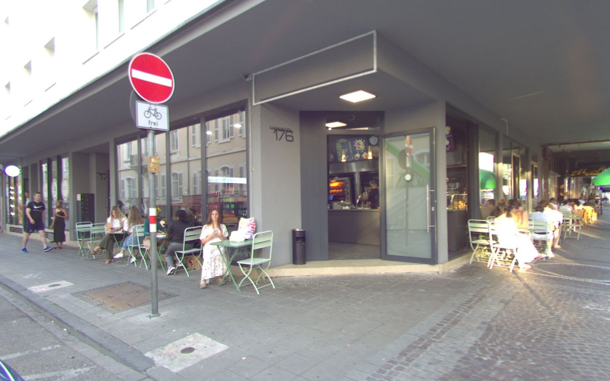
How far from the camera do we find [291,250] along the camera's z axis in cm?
651

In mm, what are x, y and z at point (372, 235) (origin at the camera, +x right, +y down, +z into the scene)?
(1718, 1127, 9287)

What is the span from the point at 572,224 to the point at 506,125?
4.31 metres

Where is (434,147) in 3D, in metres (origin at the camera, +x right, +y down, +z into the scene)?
(2.24, -0.72, 6.32)

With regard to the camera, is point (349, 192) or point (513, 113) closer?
point (513, 113)

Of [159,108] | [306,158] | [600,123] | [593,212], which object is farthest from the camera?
[593,212]

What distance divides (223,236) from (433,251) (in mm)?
3668

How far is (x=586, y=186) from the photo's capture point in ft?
127

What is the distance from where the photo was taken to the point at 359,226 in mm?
9526

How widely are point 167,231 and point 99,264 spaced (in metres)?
2.30

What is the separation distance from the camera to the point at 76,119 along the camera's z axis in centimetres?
934

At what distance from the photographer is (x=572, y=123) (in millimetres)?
11084

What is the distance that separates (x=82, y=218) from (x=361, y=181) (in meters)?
9.34

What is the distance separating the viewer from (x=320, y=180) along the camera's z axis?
686cm

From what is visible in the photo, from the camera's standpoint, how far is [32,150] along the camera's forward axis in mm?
14176

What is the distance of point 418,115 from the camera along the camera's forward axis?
6569mm

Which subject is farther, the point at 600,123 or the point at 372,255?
the point at 600,123

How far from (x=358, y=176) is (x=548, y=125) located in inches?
237

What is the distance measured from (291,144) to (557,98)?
6266 millimetres

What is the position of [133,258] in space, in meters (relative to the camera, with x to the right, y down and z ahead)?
(-3.88, 1.48, 8.12)

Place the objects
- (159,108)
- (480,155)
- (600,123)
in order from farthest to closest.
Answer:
1. (600,123)
2. (480,155)
3. (159,108)

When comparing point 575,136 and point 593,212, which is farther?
point 593,212

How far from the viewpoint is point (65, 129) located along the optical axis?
34.8 feet
